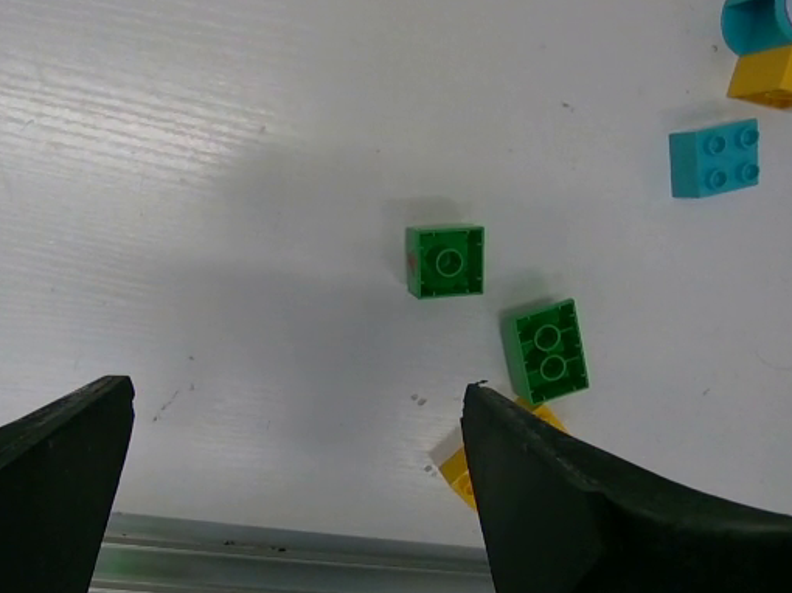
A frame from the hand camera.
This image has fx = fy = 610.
Input: how much do we shift the wrist sideways to center the fingers on the yellow lego at pixel (x=775, y=79)
Report lengths in centimetres.
Output: 21.1 right
Input: Would the yellow lego at pixel (x=775, y=79) remain out ahead of the end effector after it moves 40 cm forward?
Output: No.
Input: Determine whether the green lego at pixel (x=444, y=255) is positioned to the right of the gripper in the frame.
Output: Yes.
Input: Quick check: fingertips to the green lego at pixel (x=444, y=255), along the approach axis, how far, in centimetres? Digits only.
Output: 12.4
